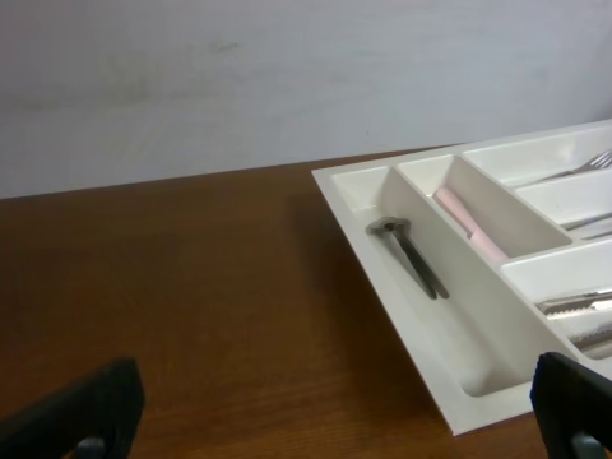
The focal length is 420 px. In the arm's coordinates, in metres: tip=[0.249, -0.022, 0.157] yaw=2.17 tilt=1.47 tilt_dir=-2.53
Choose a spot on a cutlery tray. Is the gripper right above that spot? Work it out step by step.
Cutlery tray: pixel (476, 335)
Where the gripper would land: below the image
Error right in the image ≈ 0.094 m
Error up in the image ≈ 0.162 m
Image right, in the arm's axes = (cos(yaw), sin(yaw)) = (cos(2.17), sin(2.17)) = (-0.564, 0.826)
Image up, in the arm's axes = (-sin(yaw), cos(yaw)) = (-0.826, -0.564)
Move = error right × image right + error up × image up = 0.094 × (-0.564, 0.826) + 0.162 × (-0.826, -0.564) = (-0.187, -0.014) m
New position = tip + move = (0.249, -0.022) + (-0.187, -0.014) = (0.062, -0.036) m
Length of the move = √((-0.187)² + (-0.014)²) = 0.188 m
Lined up (within 0.02 m)? 0.188 ≥ 0.02, so no
